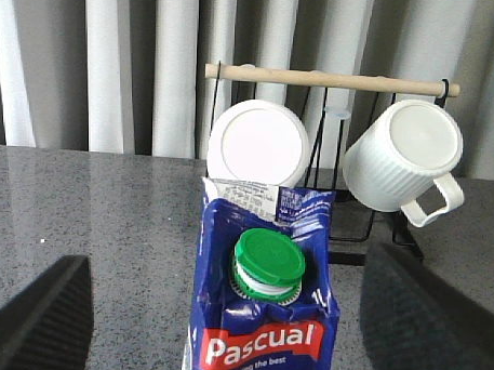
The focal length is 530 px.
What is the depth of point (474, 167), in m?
0.740
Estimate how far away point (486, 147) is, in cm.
72.3
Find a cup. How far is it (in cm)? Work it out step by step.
Position in the image: (406, 153)
Endpoints: (374, 209), (455, 123)
Span in the image = √((455 - 374)² + (209 - 123)²) = 118 px
Actual span ≈ 11.0 cm
Distance = focal length × actual span / span in the image = 530 × 11.0 / 118 = 49.4 cm
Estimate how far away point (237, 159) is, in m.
0.444
